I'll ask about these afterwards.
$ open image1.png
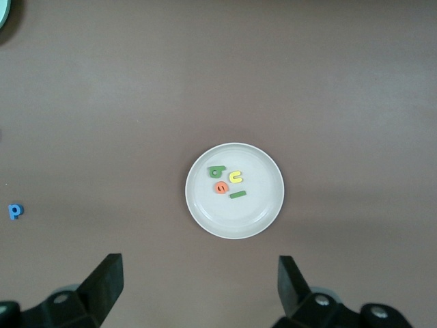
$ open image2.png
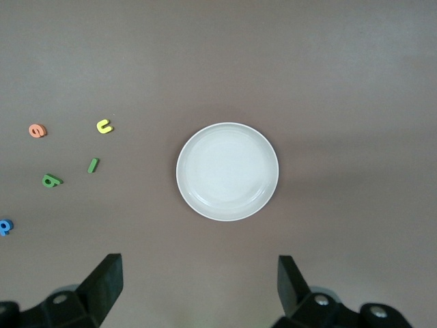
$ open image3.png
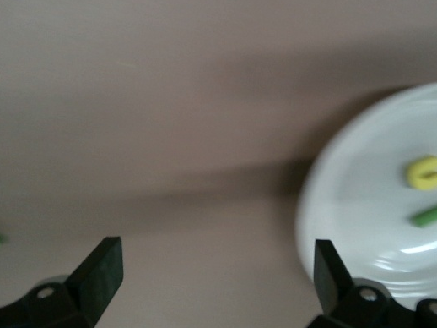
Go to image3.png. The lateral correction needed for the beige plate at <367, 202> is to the right.
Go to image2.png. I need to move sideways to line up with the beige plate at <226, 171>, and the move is 28 millimeters to the right.
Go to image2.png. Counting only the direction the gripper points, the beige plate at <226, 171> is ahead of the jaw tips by 369 millimeters.
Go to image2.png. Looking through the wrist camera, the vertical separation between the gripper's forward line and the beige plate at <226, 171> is 4 millimeters up.
